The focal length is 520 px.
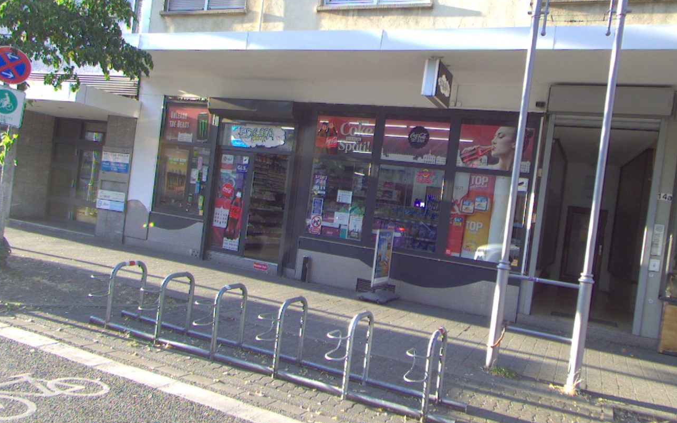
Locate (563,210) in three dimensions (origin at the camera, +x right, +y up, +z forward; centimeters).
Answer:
(576, 3, 1291)

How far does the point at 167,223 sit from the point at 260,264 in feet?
8.20

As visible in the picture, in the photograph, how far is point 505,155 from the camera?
8236mm

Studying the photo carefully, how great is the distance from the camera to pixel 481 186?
27.9 feet

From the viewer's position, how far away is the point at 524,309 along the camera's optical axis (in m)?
8.04

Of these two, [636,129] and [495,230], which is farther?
[495,230]

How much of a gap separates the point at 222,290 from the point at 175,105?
5.04 meters

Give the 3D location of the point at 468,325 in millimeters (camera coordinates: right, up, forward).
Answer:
(1947, -1640, 7598)

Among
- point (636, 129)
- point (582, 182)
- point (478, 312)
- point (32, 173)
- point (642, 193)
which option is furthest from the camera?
point (32, 173)

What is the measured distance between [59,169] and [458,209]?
36.4 ft

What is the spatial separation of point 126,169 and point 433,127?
23.2 feet

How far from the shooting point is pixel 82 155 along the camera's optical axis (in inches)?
556

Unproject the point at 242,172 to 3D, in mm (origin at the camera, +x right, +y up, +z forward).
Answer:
(-1938, 766, 10713)

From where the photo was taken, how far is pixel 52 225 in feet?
45.0

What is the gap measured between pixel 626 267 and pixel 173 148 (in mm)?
9827

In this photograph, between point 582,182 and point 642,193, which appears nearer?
point 642,193

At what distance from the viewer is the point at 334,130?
970 centimetres

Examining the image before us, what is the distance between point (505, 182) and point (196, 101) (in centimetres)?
663

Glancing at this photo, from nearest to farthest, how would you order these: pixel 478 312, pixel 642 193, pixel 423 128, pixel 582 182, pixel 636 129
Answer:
pixel 636 129 < pixel 478 312 < pixel 423 128 < pixel 642 193 < pixel 582 182

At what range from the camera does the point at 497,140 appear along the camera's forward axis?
832cm

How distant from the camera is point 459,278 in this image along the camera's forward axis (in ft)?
27.9

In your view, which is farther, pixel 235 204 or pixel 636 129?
pixel 235 204

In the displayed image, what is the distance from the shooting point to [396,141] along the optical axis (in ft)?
29.9
